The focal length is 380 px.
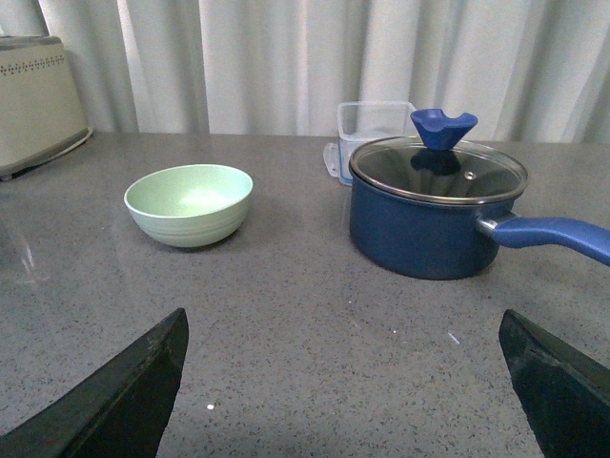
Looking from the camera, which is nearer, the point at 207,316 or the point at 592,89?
the point at 207,316

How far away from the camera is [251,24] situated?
67.1 centimetres

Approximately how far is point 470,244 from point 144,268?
1.014ft

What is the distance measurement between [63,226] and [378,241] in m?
0.37

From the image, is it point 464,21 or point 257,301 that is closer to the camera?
point 257,301

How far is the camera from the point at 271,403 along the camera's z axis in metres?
0.25

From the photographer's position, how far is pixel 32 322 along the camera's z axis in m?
0.31

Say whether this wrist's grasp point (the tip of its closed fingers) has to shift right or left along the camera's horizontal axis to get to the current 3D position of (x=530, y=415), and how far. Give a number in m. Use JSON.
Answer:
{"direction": "right", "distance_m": 0.045}

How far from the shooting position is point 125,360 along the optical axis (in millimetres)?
77

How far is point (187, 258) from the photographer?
1.277 feet

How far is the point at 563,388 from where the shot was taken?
3.06 inches

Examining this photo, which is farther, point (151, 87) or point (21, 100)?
point (151, 87)

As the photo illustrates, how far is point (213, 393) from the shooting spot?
0.25 m

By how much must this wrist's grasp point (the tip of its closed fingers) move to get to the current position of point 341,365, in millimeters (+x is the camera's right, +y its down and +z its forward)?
(18, 72, 171)

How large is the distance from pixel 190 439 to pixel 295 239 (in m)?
0.23

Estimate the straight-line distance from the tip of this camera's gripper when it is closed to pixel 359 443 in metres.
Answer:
0.16

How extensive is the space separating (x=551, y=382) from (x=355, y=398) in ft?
0.61

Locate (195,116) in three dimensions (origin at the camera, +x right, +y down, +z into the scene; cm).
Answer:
(-22.5, -23.9, 77.6)

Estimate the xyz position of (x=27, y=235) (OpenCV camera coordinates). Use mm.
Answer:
(-321, 2, 434)

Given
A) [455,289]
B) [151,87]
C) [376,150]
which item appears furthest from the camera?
[151,87]

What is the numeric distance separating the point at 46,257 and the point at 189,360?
0.23 metres

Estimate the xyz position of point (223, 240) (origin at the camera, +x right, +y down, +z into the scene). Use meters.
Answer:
(-0.090, 0.008, 0.418)

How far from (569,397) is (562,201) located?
1.766 feet

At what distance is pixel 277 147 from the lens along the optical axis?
2.298 feet

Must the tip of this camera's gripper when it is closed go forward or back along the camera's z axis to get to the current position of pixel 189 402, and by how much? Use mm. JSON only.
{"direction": "forward", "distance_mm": 146}

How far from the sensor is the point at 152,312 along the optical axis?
321mm

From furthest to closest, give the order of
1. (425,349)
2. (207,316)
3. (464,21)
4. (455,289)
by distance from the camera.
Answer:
(464,21) > (455,289) > (207,316) > (425,349)
